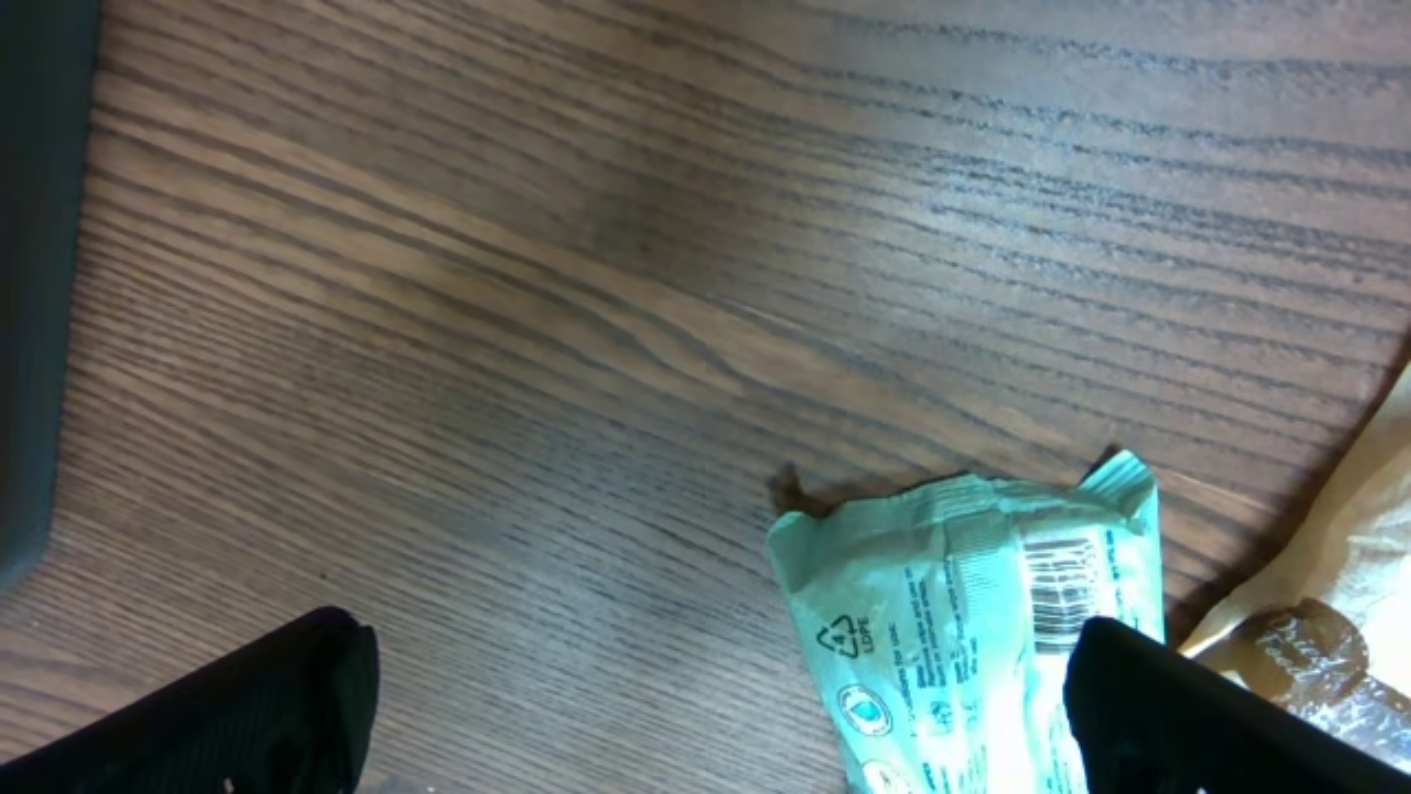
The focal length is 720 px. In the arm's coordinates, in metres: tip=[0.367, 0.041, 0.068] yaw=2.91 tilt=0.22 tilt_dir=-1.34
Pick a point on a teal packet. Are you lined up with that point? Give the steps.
Teal packet: pixel (949, 581)
Where the gripper would land: (734, 462)
Gap right in the picture: about 0.046 m
Gap up in the picture: about -0.016 m
Picture right, in the arm's axes = (cos(yaw), sin(yaw)) = (cos(2.91), sin(2.91)) = (-0.973, 0.230)
Picture up, in the arm's axes = (-sin(yaw), cos(yaw)) = (-0.230, -0.973)
Move = gap right * picture right + gap up * picture up = 0.046 * (-0.973, 0.230) + (-0.016) * (-0.230, -0.973) = (-0.041, 0.026) m
New position = tip + move = (0.367, 0.041) + (-0.041, 0.026) = (0.326, 0.067) m
Distance to move = sqrt((-0.041)^2 + 0.026^2) = 0.049 m
Lined up (within 0.02 m)? 0.049 >= 0.02, so no
